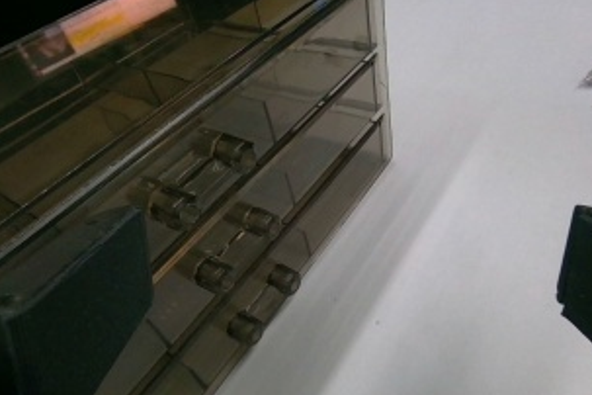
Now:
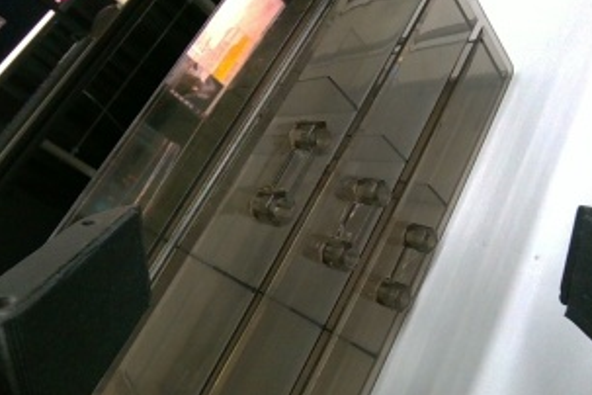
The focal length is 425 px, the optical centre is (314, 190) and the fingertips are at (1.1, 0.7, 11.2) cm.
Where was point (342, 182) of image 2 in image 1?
[237, 205]
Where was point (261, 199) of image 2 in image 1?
[167, 197]
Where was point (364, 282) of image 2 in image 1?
[221, 311]
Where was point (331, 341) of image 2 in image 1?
[171, 363]
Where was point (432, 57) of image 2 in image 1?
[342, 122]
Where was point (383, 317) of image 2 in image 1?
[226, 349]
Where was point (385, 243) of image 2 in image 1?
[252, 277]
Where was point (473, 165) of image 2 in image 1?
[341, 227]
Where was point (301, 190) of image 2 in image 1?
[207, 201]
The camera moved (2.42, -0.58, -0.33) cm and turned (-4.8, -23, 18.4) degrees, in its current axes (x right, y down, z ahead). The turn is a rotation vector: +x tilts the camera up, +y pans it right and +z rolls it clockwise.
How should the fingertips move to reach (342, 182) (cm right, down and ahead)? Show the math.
In image 1: (237, 205)
Lens distortion: small
Corrected for the turn = (237, 205) rotated by (4.8, 23, -18.4) degrees = (410, 166)
Shift in x = 410 − 342 = 68 px
Pixels from centre = 410 − 314 = 96 px
Depth = (focal length × move right − pixels from centre × move ahead) ÷ shift = (425 × 2.42 − 96 × (-0.33)) ÷ 68 = (1028.5 − (-31.68)) ÷ 68 = 1060.18 ÷ 68 = 15.6 cm
Right of the camera = (x − centre x) × depth ÷ focal length = (342 − 314) × 15.6 ÷ 425 = 1.0 cm
Down from the camera = (y − centre y) × depth ÷ focal length = (182 − 190) × 15.6 ÷ 425 = -0.3 cm
Offset = (right, down, depth) − fingertips = (1.0, -0.3, 15.6) − (1.1, 0.7, 11.2) = (-0.1, -1.0, 4.4) cm
Is that point where the fingertips would close? no
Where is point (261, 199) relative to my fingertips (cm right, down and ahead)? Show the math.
In image 1: (167, 197)
Lens distortion: small
Corrected for the turn = (167, 197) rotated by (4.8, 23, -18.4) degrees = (344, 179)
Shift in x = 344 − 261 = 83 px
Pixels from centre = 344 − 314 = 30 px
Depth = (focal length × move right − pixels from centre × move ahead) ÷ shift = (425 × 2.42 − 30 × (-0.33)) ÷ 83 = (1028.5 − (-9.9)) ÷ 83 = 1038.4 ÷ 83 = 12.5 cm
Right of the camera = (x − centre x) × depth ÷ focal length = (261 − 314) × 12.5 ÷ 425 = -1.6 cm
Down from the camera = (y − centre y) × depth ÷ focal length = (199 − 190) × 12.5 ÷ 425 = 0.3 cm
Offset = (right, down, depth) − fingertips = (-1.6, 0.3, 12.5) − (1.1, 0.7, 11.2) = (-2.7, -0.4, 1.3) cm
Is that point where the fingertips would close? maybe
